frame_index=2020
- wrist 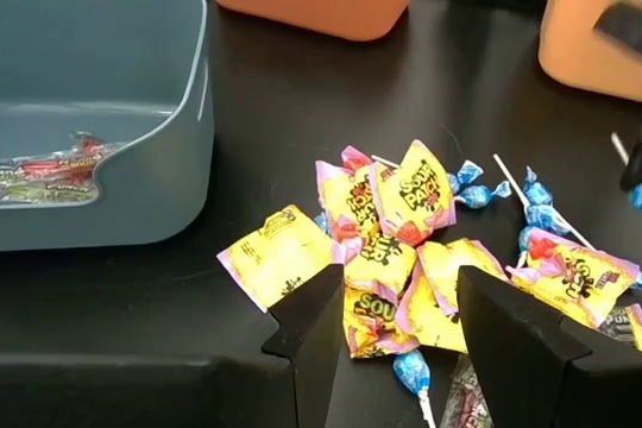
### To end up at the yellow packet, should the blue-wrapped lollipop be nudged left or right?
left

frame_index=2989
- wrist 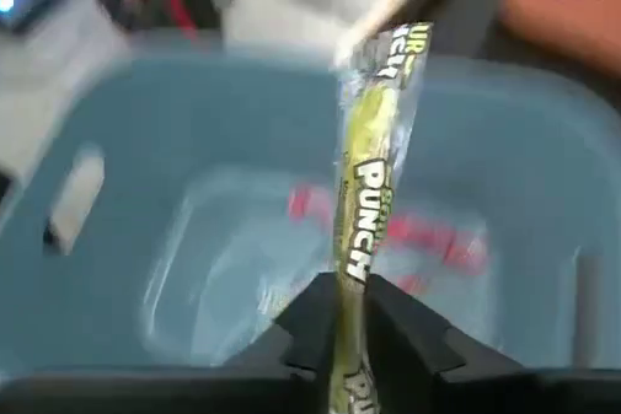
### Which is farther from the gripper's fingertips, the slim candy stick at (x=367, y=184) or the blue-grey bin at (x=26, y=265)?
the blue-grey bin

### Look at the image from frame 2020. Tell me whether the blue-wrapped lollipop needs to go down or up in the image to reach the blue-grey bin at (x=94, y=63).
up

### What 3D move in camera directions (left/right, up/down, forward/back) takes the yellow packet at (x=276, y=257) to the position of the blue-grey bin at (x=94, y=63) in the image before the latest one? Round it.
left 17 centimetres / up 16 centimetres / forward 5 centimetres

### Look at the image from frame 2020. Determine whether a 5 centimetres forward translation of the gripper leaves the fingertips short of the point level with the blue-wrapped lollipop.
yes

